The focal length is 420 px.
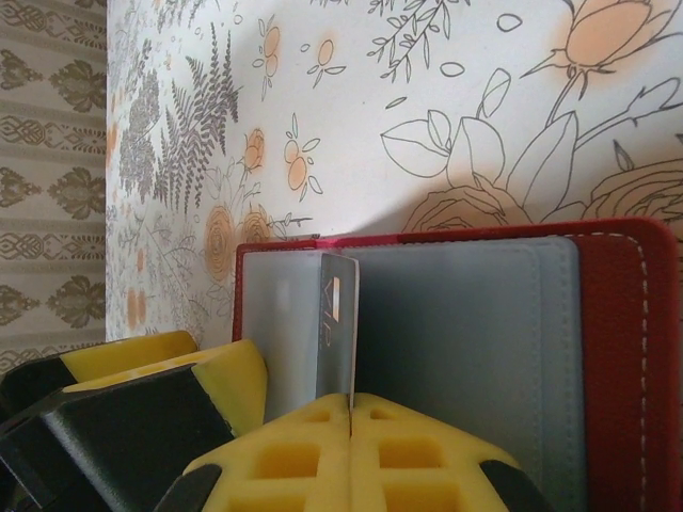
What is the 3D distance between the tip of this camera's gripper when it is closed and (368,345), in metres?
0.019

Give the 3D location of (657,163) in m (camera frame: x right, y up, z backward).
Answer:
(0.051, 0.015, -0.067)

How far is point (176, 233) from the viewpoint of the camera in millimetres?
271

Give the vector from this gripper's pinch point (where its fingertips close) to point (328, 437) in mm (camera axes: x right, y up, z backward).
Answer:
(-4, 4, 22)

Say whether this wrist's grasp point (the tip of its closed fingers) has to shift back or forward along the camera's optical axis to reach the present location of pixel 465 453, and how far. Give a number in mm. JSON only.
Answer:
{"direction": "back", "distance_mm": 28}

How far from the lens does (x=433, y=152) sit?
10.4cm

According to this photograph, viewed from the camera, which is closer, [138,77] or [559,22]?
[559,22]

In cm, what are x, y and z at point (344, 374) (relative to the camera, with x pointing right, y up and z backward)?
(0.0, -2.6, -9.1)

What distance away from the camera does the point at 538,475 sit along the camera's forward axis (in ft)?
0.236

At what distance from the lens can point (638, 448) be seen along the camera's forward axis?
0.063 m

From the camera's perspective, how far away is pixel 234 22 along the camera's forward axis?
20.1cm

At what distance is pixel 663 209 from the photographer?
67 mm

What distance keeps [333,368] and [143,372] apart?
0.219 feet

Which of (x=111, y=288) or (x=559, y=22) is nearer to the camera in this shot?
(x=559, y=22)

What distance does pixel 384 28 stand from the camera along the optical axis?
0.387 feet

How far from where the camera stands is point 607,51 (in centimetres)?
7.3

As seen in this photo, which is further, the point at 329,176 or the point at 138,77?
the point at 138,77

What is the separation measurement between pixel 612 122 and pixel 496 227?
0.028 m

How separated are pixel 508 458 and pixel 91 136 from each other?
25.08 inches

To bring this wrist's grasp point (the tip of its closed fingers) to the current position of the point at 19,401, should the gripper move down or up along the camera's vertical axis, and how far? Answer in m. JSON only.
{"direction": "down", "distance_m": 0.027}

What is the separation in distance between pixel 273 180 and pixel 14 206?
50.0cm

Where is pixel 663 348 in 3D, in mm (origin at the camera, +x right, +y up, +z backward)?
(48, -14, -62)

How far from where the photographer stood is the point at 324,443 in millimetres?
70

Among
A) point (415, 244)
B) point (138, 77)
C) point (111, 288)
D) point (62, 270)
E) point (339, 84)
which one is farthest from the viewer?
point (62, 270)

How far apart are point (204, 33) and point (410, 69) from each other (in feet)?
0.569

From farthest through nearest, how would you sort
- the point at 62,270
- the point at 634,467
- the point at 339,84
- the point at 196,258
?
the point at 62,270, the point at 196,258, the point at 339,84, the point at 634,467

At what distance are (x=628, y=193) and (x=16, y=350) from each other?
2.079ft
